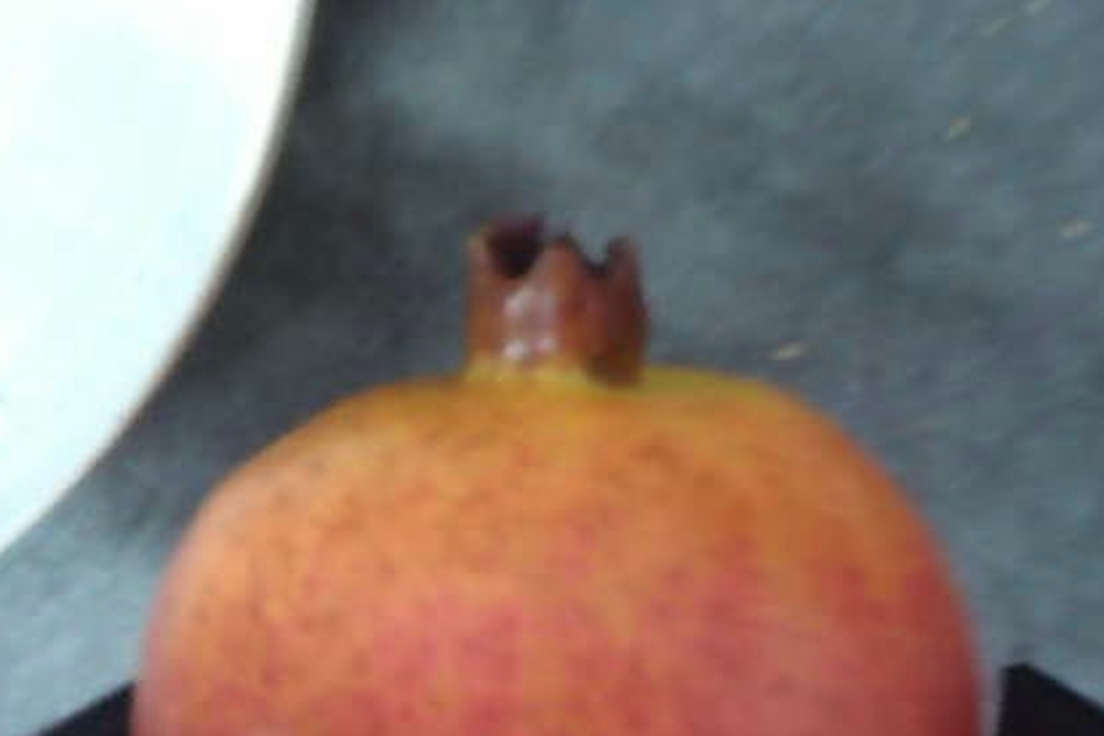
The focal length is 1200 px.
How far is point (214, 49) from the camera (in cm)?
13.0
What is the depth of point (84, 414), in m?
0.135
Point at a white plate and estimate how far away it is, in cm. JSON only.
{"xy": [12, 9], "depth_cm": 14.2}
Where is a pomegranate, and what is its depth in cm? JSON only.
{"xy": [556, 710], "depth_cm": 7.7}
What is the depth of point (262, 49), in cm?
12.2
